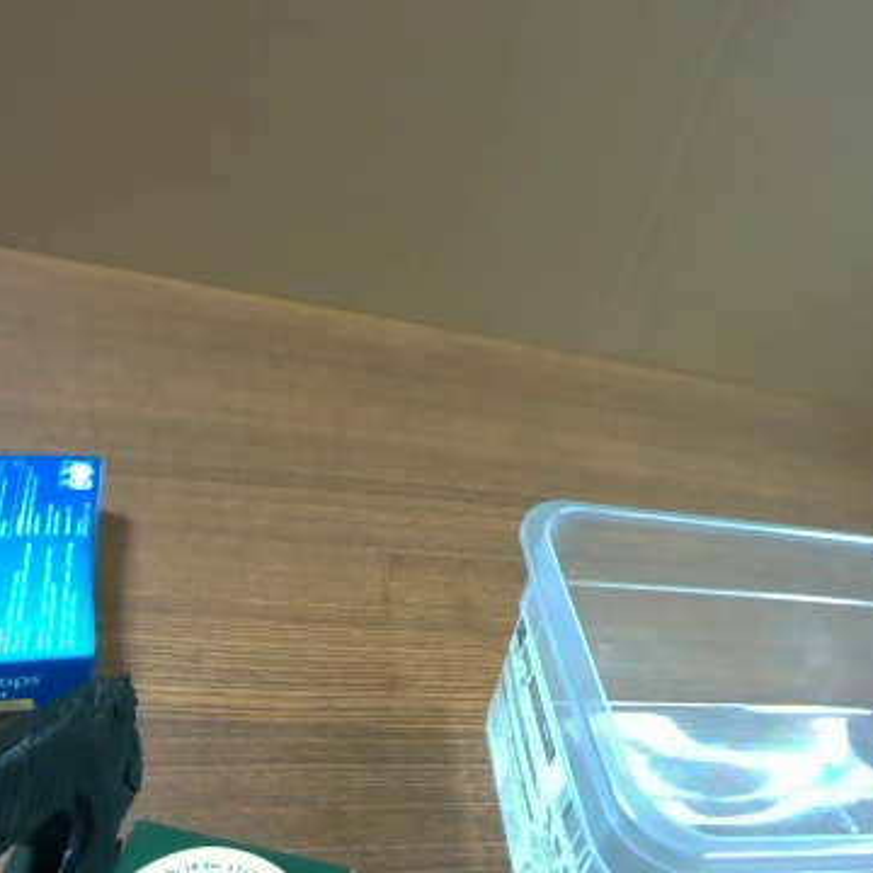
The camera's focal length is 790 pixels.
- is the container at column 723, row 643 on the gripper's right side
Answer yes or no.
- yes
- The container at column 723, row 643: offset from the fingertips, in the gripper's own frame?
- 0.087 m to the right; 0.157 m down; 0.195 m forward
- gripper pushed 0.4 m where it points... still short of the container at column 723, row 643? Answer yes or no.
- no
